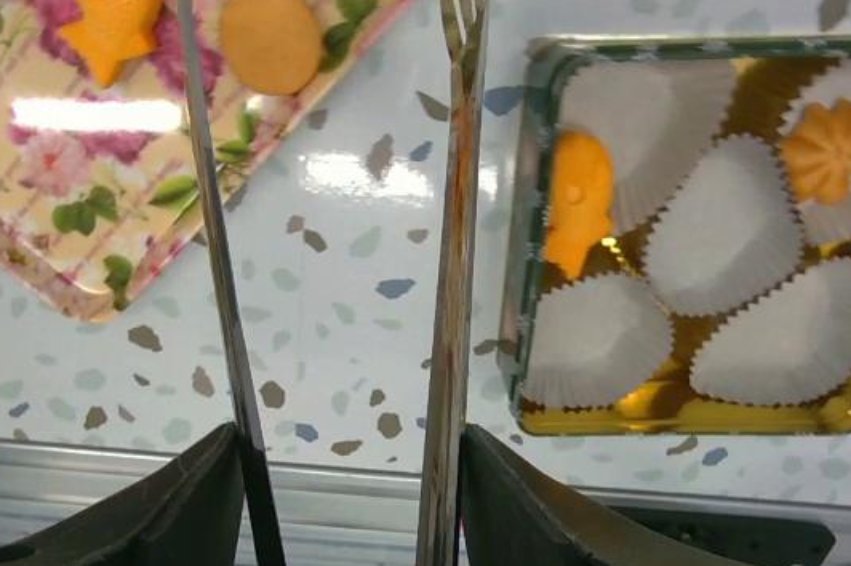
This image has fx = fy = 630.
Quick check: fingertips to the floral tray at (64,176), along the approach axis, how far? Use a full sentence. The remaining forward travel before the fingers are even with the floral tray at (64,176) is 18 cm.
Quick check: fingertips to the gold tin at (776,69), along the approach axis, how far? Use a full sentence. The remaining forward travel before the fingers are even with the gold tin at (776,69) is 16 cm.
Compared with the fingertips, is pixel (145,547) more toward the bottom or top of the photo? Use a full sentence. Pixel (145,547) is nearer the bottom of the photo than the fingertips.
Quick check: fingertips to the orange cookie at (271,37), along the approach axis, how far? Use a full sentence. The remaining forward travel before the fingers are even with the orange cookie at (271,37) is 18 cm.
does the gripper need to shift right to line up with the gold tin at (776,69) yes
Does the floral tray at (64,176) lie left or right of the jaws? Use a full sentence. With the gripper as reference, the floral tray at (64,176) sits to the left.
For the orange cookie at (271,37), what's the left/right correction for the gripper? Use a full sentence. The left/right displacement of the orange cookie at (271,37) relative to the tool tip is 3 cm left.
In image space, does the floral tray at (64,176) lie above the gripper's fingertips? Yes.
